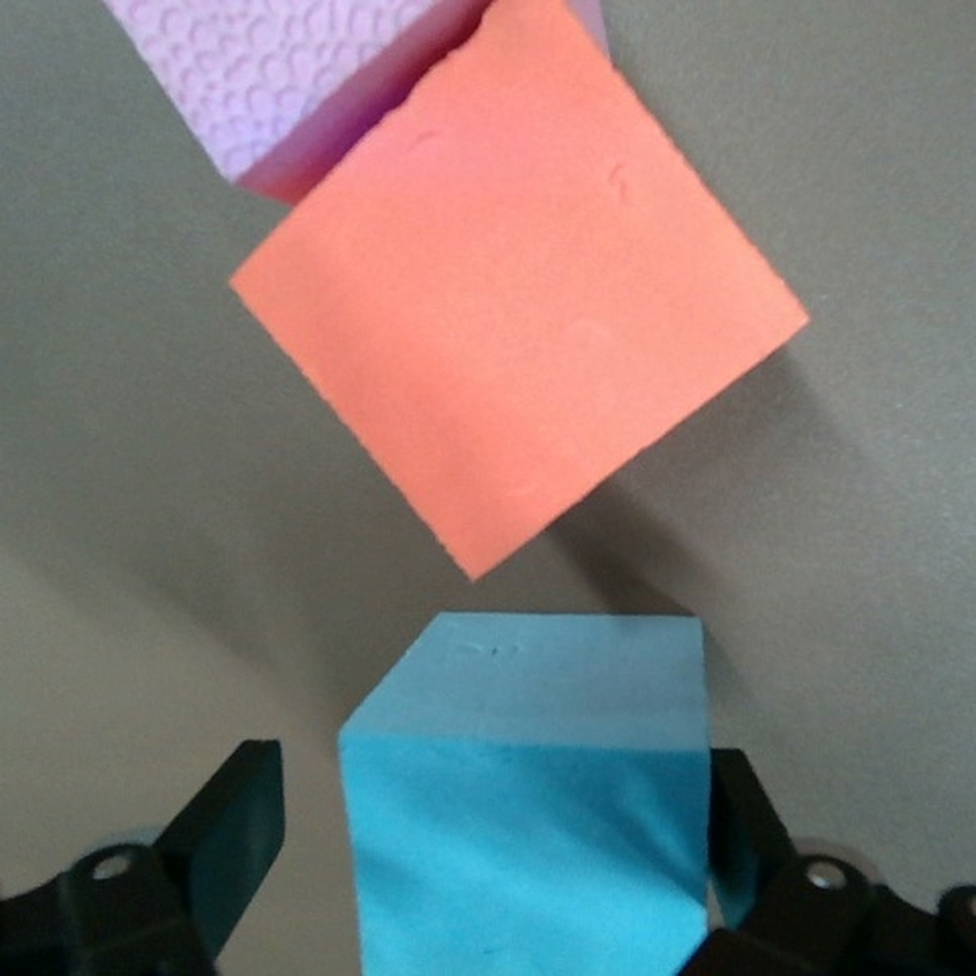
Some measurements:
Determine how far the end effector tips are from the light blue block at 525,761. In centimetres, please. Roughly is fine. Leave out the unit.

5

